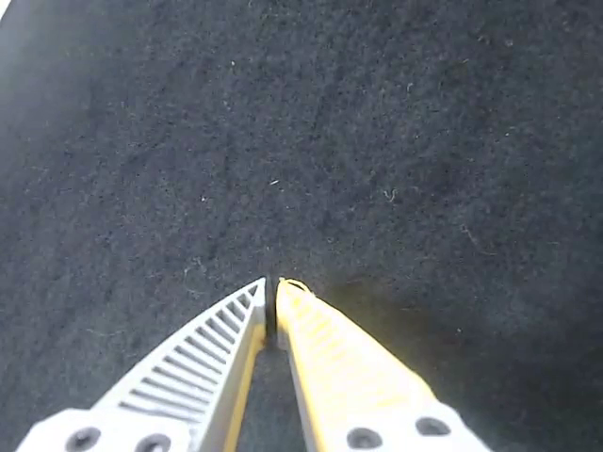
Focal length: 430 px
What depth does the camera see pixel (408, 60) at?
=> about 148 mm
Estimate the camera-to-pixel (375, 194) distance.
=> about 143 mm
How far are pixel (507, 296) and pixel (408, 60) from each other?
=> about 84 mm
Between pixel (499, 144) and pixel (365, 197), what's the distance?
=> about 45 mm
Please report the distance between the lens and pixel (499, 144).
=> about 138 mm
